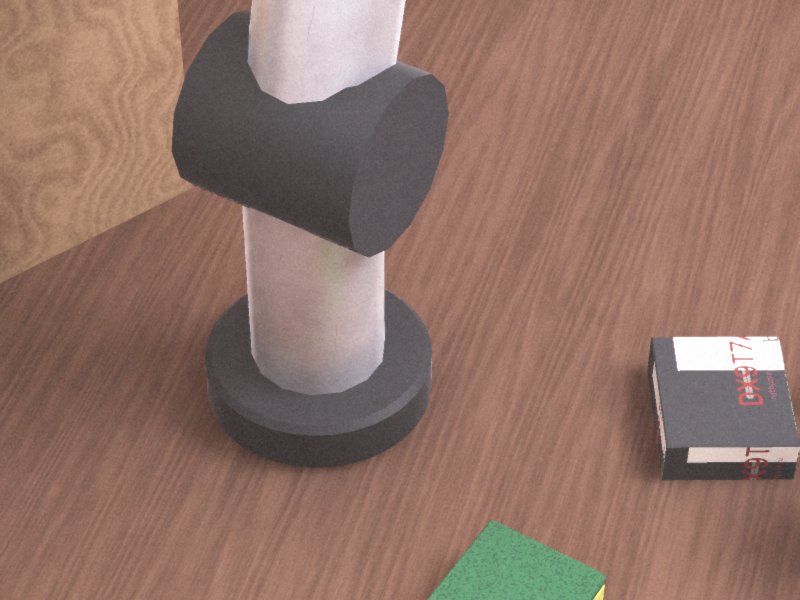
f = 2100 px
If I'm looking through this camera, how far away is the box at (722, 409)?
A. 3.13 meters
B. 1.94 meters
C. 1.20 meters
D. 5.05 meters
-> C.
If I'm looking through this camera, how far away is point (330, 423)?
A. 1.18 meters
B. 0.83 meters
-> A.
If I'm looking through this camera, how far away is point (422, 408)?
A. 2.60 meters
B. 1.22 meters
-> B.
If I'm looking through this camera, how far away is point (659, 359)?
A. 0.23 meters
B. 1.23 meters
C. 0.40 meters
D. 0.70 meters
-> B.
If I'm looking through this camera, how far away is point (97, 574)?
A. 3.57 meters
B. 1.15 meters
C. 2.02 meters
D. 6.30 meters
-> B.
